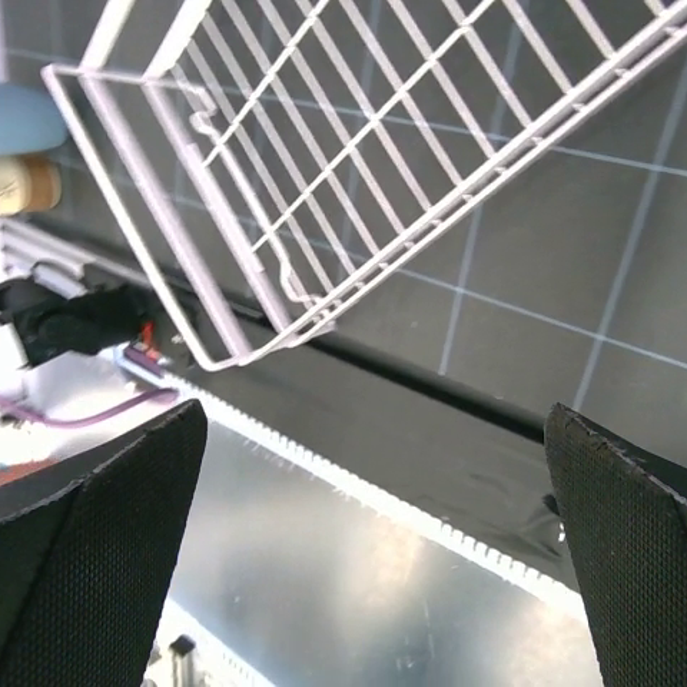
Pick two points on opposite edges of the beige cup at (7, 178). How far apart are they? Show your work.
Actual size ≈ 6.7 cm
Edges: (7, 156), (9, 216)
Size in the image = √((9 - 7)² + (216 - 156)²) = 60 px
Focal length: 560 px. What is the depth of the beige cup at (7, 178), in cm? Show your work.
Depth = focal length · actual size / size in the image = 560 · 6.7 / 60 = 62.5 cm
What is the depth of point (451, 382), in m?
0.443
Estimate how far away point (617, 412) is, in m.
0.374
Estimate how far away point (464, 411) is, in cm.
43.8
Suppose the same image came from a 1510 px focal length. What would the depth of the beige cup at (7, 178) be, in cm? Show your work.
Depth = focal length · actual size / size in the image = 1510 · 6.7 / 60 = 168.6 cm
